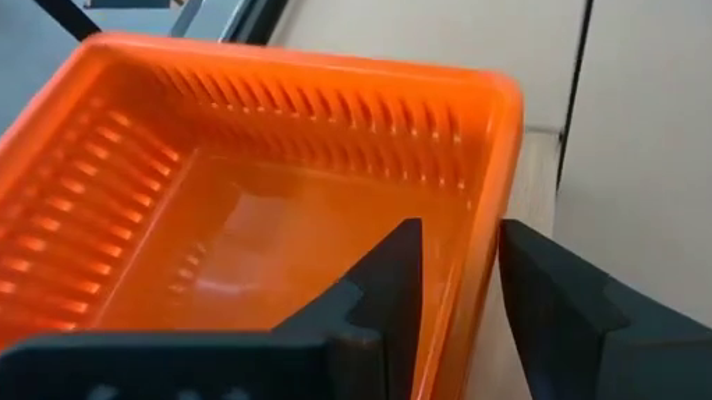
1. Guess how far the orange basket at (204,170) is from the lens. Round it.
19 cm
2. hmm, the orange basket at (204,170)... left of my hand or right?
left
